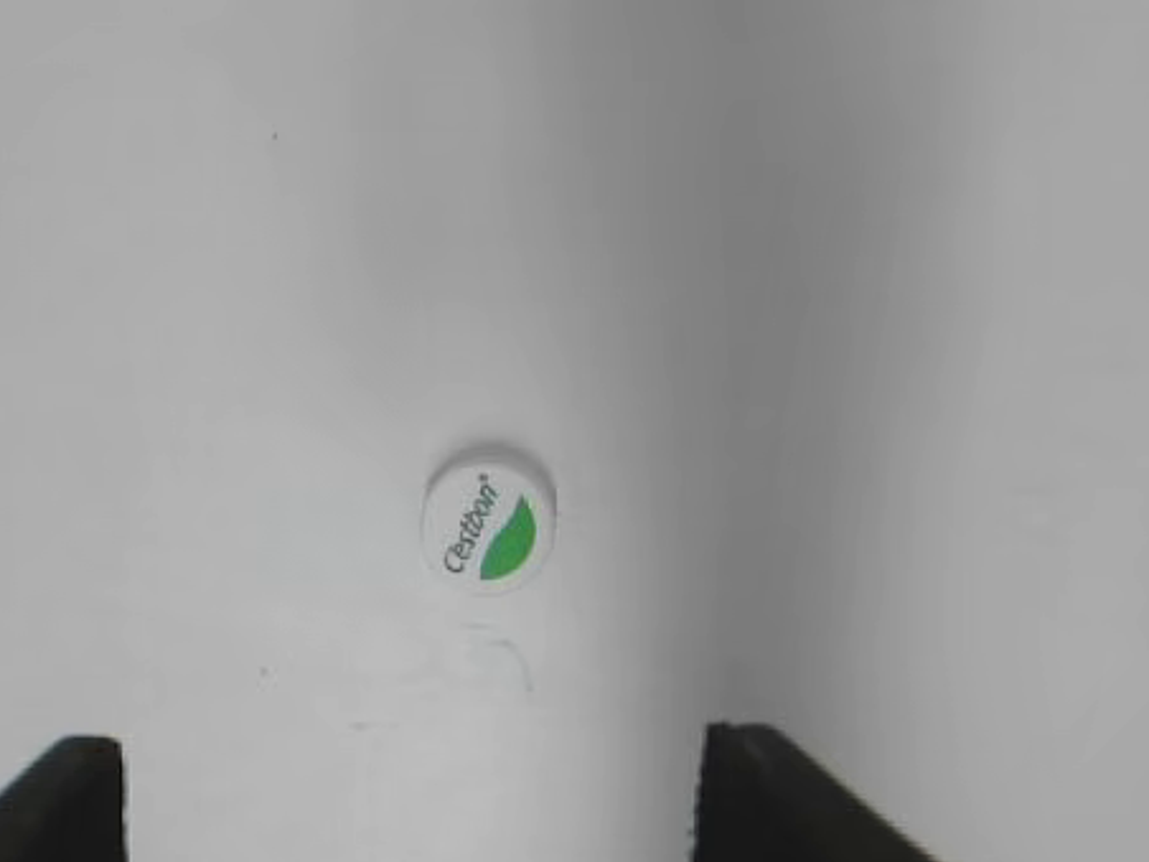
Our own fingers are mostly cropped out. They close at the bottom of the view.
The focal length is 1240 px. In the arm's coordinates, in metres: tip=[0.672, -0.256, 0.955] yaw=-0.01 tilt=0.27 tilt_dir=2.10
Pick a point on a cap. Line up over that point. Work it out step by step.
Cap: pixel (486, 525)
Spot straight below the gripper: (500, 535)
Error right in the image: about -0.003 m
Error up in the image: about 0.002 m
Image right, in the arm's axes = (cos(yaw), sin(yaw)) = (cos(-0.01), sin(-0.01)) = (1.000, -0.010)
Image up, in the arm's axes = (-sin(yaw), cos(yaw)) = (0.010, 1.000)
Move = error right * image right + error up * image up = -0.003 * (1.000, -0.010) + 0.002 * (0.010, 1.000) = (-0.003, 0.002) m
New position = tip + move = (0.672, -0.256) + (-0.003, 0.002) = (0.669, -0.254) m
Length of the move = sqrt((-0.003)^2 + 0.002^2) = 0.004 m
Already lined up (within 0.02 m)? 0.004 < 0.02, so yes
